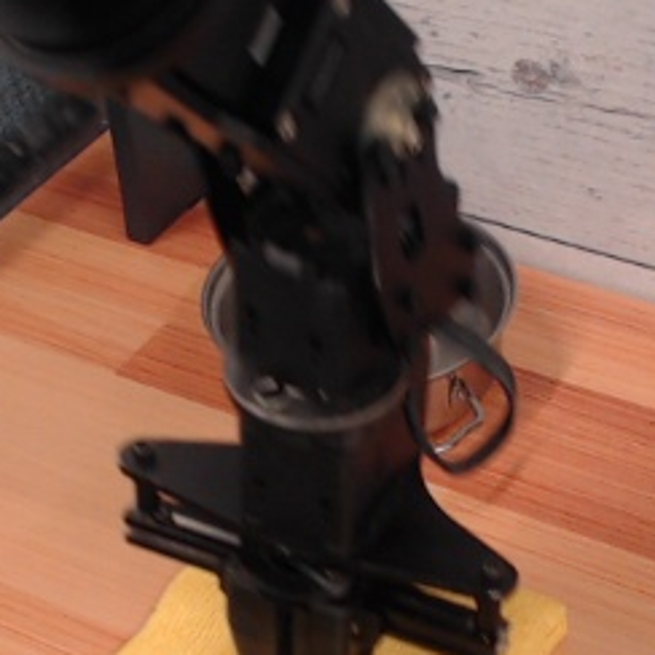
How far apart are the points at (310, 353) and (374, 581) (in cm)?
7.1
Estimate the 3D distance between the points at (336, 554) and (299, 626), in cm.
5.6
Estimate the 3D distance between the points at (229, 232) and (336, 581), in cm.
9.2
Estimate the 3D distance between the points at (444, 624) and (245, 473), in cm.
6.0
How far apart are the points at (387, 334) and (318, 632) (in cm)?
8.7
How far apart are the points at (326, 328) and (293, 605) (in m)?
0.107
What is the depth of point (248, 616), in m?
0.402
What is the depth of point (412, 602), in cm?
39.4
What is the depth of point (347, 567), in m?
0.391
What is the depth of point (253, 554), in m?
0.396
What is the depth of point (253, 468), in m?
0.371
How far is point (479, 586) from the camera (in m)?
0.377
